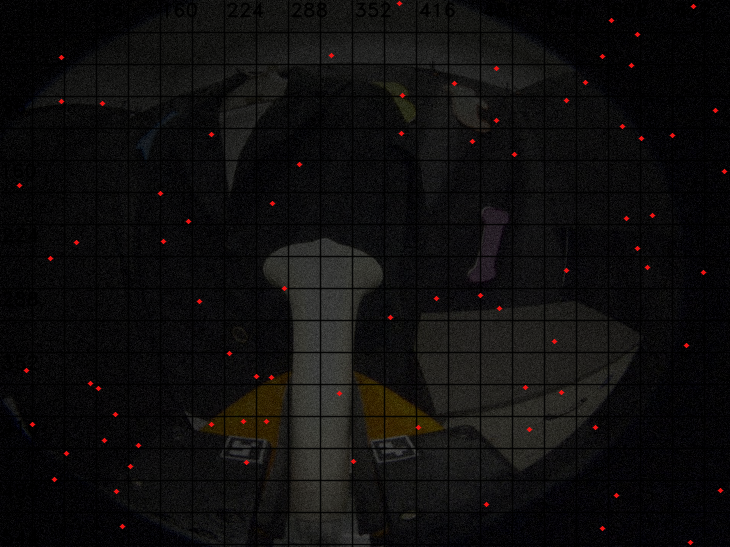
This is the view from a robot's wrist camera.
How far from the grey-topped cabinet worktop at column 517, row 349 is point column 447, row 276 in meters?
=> 0.525 m
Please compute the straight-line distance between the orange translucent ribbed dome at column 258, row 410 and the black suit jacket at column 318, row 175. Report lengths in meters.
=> 0.270 m
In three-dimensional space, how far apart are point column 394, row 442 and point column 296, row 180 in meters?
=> 0.287 m
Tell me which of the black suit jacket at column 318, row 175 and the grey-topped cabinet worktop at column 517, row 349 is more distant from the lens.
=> the grey-topped cabinet worktop
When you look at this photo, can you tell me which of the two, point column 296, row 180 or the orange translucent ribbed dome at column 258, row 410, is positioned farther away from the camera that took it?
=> point column 296, row 180
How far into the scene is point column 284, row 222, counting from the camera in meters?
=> 0.258 m
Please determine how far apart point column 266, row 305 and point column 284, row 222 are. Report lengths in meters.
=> 0.108 m
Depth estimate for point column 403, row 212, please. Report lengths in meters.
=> 0.288 m
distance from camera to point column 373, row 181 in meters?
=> 0.275 m
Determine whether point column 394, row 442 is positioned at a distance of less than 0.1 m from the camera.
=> yes
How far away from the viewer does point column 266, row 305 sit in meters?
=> 0.253 m
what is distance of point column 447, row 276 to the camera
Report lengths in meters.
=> 0.815 m
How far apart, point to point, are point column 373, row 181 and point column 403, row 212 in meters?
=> 0.055 m
